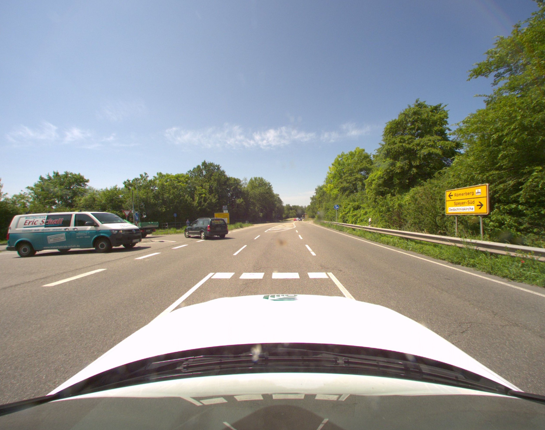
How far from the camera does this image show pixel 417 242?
895 cm

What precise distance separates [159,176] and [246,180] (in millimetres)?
28269

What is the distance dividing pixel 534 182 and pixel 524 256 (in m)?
3.76

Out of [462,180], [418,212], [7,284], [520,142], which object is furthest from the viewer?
[418,212]

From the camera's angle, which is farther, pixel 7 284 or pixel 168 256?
pixel 168 256

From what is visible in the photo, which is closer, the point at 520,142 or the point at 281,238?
the point at 520,142

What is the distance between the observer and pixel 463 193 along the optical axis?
777 centimetres

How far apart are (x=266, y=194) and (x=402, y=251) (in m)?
61.6

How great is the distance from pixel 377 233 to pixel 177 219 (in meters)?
35.3

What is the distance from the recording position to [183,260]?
744cm

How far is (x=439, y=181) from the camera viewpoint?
40.8ft

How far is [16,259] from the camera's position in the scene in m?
9.16

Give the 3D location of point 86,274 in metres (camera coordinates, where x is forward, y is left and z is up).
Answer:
(5.74, 4.95, -1.57)

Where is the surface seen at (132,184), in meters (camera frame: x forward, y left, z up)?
(40.52, 26.43, 5.74)

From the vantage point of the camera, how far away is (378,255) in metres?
7.74

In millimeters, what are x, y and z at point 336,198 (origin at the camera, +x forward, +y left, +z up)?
(39587, -12075, 3109)

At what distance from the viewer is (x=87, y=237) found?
31.7 ft

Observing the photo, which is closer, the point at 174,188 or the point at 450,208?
the point at 450,208

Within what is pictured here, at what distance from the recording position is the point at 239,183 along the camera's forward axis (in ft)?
213

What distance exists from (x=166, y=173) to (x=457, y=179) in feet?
151

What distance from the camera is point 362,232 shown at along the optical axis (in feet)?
47.9

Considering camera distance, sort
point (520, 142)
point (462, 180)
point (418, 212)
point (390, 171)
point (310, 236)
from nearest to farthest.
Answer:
point (520, 142) → point (462, 180) → point (418, 212) → point (310, 236) → point (390, 171)

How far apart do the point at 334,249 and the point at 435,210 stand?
6.81 metres
